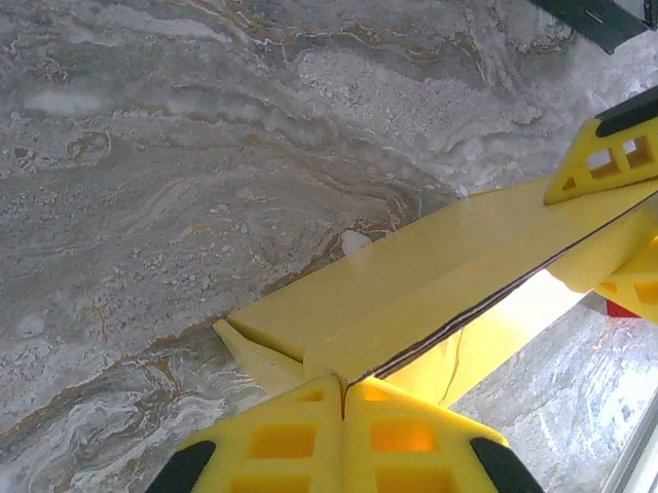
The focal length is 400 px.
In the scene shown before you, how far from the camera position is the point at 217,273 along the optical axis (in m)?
0.229

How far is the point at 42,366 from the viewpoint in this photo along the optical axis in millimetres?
191

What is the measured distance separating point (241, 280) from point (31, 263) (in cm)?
10.2

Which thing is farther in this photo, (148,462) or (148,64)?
(148,64)

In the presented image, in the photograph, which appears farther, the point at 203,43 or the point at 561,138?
the point at 561,138

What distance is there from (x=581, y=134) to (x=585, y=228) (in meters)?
0.044

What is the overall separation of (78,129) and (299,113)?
12.6cm

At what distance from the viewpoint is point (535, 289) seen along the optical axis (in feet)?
0.415

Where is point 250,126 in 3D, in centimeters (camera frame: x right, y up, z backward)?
(-5.1, 7.4, -24.8)

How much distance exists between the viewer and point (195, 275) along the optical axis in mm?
224

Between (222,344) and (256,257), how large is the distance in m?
0.053

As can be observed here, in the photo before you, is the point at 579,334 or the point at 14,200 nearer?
the point at 14,200

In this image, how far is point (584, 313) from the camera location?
34.8 cm

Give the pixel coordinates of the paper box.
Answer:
(411, 289)

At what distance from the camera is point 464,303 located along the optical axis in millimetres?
111

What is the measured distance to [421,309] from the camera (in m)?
0.110

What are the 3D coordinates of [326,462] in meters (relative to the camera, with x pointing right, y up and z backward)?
(-0.001, -0.031, -0.057)

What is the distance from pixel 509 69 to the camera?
348 millimetres
